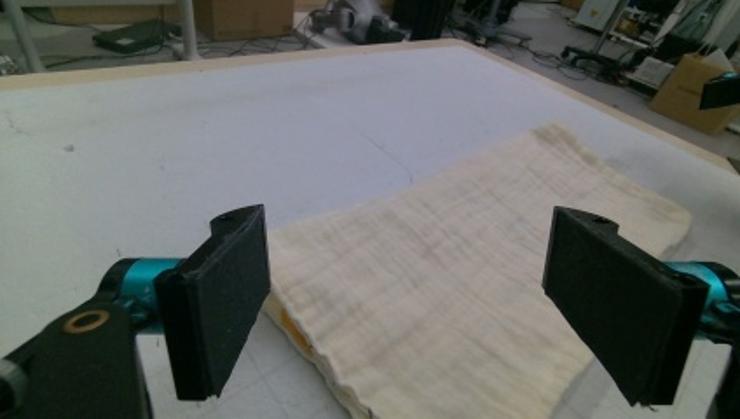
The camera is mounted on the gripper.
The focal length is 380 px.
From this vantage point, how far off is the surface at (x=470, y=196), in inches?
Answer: 10.7 in
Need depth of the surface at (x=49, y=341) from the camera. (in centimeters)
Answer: 5.6 cm
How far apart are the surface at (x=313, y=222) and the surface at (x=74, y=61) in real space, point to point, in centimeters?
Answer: 200.6 cm
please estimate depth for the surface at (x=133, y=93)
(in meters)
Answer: 0.300 m
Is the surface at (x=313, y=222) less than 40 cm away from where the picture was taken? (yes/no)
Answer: yes
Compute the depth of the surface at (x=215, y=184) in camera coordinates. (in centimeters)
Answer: 23.4 cm
